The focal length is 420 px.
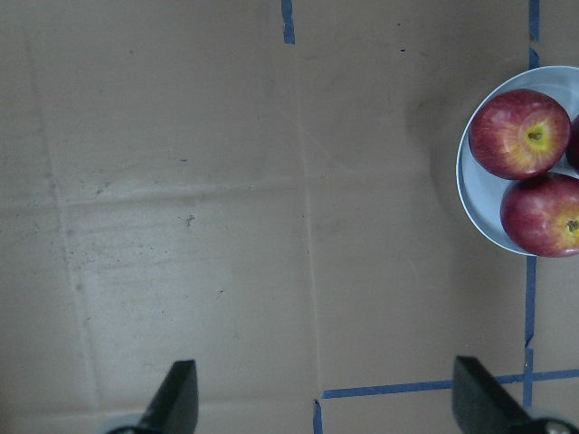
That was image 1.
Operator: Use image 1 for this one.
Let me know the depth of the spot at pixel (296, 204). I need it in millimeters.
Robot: 429 mm
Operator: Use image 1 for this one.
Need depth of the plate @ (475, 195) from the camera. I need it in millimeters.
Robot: 421 mm
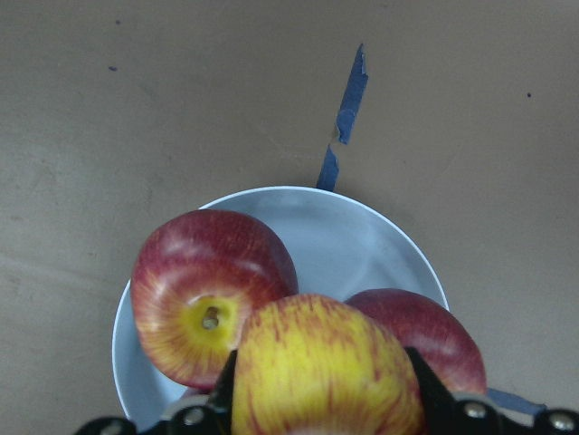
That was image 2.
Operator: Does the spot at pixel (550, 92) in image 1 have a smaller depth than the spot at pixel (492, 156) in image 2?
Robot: no
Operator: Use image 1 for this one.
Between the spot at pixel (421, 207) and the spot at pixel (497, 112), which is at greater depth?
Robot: the spot at pixel (421, 207)
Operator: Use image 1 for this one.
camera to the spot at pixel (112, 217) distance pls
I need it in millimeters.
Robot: 429 mm
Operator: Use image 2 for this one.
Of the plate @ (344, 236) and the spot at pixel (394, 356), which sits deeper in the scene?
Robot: the plate @ (344, 236)
